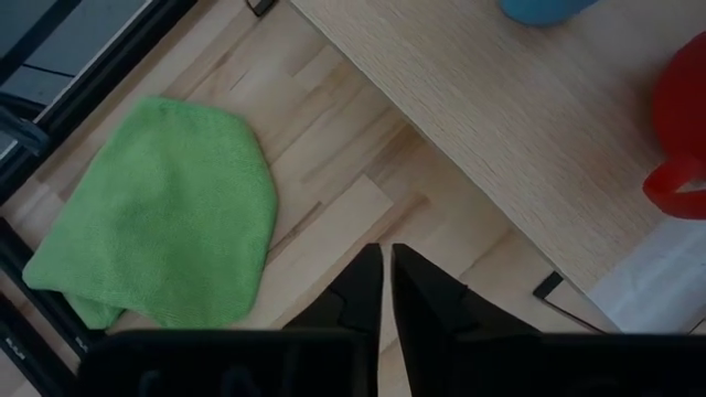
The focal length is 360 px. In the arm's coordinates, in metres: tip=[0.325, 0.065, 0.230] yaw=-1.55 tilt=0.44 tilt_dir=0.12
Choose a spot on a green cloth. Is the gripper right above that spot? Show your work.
Green cloth: pixel (152, 249)
Where the gripper would land: (382, 251)
Gap right in the picture ≈ -0.204 m
Gap up in the picture ≈ -0.003 m
Picture right, in the arm's axes = (cos(yaw), sin(yaw)) = (cos(-1.55), sin(-1.55)) = (0.021, -1.000)
Picture up, in the arm's axes = (-sin(yaw), cos(yaw)) = (1.000, 0.021)
Move = gap right × picture right + gap up × picture up = -0.204 × (0.021, -1.000) + (-0.003) × (1.000, 0.021) = (-0.007, 0.204) m
New position = tip + move = (0.325, 0.065) + (-0.007, 0.204) = (0.318, 0.269) m
Length of the move = √((-0.007)² + 0.204²) = 0.204 m
Lined up (within 0.02 m)? 0.204 ≥ 0.02, so no
